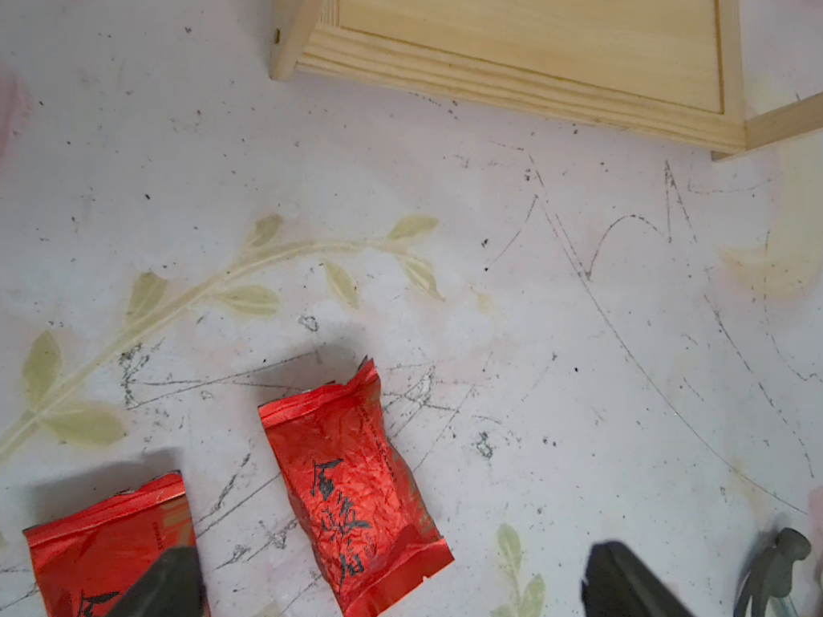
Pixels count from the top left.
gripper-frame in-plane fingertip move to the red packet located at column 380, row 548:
1 cm left, 11 cm down
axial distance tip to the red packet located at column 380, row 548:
9 cm
